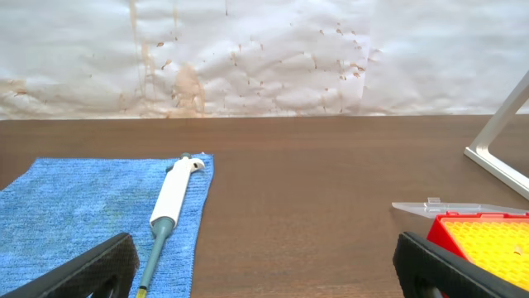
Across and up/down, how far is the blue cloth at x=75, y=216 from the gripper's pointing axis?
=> 9.7 inches to the left, 6.0 inches down.
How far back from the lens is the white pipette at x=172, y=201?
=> 13.2 inches.
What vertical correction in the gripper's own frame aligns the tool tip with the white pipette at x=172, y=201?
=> 5.2 inches down.
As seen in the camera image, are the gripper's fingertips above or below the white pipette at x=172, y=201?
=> Below.
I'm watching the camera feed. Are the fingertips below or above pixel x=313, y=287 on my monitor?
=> Above.
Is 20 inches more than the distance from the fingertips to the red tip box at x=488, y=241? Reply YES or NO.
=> YES.
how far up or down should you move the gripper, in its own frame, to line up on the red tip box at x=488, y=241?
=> 4.2 inches down.
